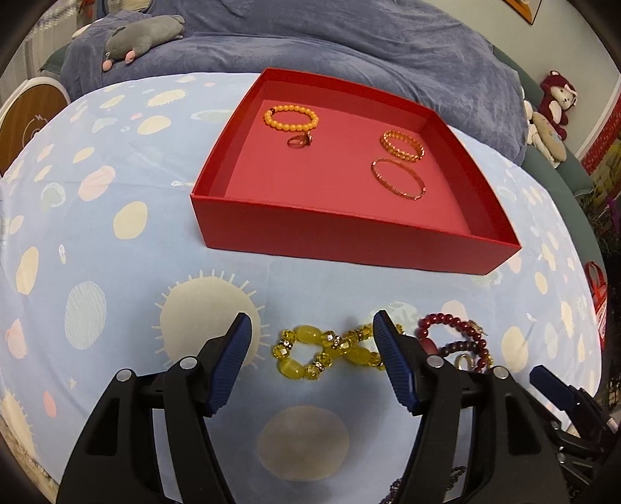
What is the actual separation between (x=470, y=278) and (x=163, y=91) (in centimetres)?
48.1

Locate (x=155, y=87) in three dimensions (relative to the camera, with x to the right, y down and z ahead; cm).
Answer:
(-27.0, -28.6, 27.6)

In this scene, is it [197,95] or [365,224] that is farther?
[197,95]

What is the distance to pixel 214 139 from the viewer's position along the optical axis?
20.9cm

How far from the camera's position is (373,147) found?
0.251m

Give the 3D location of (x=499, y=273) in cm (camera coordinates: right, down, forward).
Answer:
(19.6, 2.3, 19.1)

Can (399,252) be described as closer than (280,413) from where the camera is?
No

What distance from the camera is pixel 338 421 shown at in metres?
0.109

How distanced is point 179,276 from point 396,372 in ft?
0.429

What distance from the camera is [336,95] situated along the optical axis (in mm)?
266

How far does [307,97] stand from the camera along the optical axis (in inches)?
10.59

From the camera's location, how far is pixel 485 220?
7.38 inches

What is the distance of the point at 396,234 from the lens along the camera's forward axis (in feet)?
0.430

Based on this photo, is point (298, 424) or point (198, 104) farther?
point (198, 104)

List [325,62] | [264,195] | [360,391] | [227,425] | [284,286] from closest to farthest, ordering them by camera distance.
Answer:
[227,425], [360,391], [284,286], [264,195], [325,62]

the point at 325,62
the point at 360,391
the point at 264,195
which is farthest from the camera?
the point at 325,62

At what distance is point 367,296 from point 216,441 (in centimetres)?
12.9

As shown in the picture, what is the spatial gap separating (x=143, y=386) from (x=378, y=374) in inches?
4.88

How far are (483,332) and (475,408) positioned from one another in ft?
0.355

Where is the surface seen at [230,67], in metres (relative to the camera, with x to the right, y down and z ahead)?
(-0.270, -0.620, 0.591)

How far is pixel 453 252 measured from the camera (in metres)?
0.148

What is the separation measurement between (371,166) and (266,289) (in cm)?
16.4

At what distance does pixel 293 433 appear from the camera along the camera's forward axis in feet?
0.332
